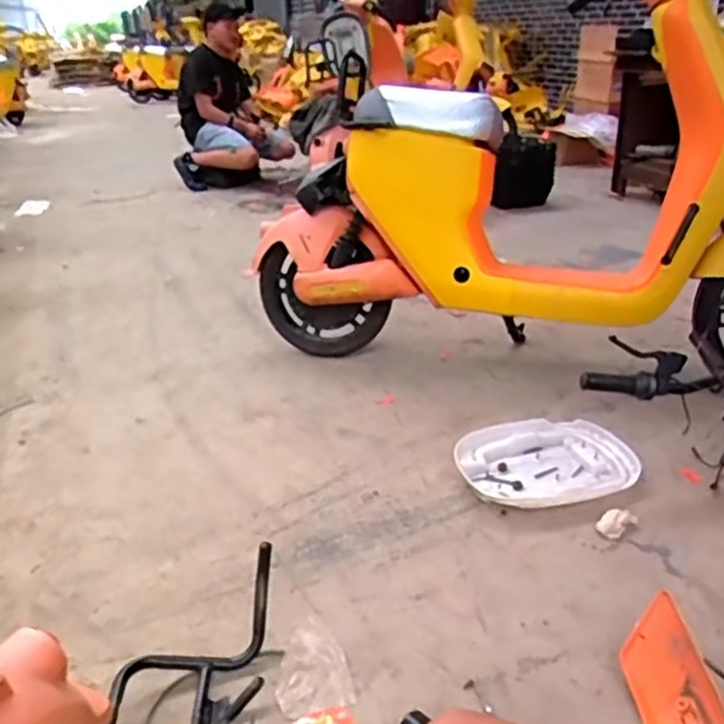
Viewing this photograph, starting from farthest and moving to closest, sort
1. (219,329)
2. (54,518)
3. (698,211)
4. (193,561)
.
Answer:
(219,329) > (698,211) > (54,518) > (193,561)

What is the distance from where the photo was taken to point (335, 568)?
115.1 cm

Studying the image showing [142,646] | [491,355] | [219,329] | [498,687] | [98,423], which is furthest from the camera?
[219,329]

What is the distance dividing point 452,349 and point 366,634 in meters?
0.985

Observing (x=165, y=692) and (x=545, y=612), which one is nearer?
(x=165, y=692)

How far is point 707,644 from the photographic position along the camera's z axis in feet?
3.201

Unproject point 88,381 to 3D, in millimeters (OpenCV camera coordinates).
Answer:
(-701, 52, 1823)

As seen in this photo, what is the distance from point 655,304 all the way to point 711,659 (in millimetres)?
858

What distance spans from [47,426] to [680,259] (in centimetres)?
150.1

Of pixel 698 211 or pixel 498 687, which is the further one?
pixel 698 211

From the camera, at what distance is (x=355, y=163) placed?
1.633m

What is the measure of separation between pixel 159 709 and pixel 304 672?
0.193 meters

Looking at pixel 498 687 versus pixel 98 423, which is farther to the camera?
pixel 98 423

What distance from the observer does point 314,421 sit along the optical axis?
5.229ft

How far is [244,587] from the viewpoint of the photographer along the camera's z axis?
1.116 meters

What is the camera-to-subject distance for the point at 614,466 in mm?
1355

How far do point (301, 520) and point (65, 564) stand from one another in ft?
1.312

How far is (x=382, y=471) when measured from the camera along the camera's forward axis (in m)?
1.391

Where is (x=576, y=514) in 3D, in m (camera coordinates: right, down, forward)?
(0.396, 0.282, 1.243)

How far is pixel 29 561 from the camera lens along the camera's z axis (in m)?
1.212

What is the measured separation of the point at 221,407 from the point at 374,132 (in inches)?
29.13

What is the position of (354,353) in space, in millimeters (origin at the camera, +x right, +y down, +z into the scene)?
(-19, -24, 1871)

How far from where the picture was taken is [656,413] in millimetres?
1535
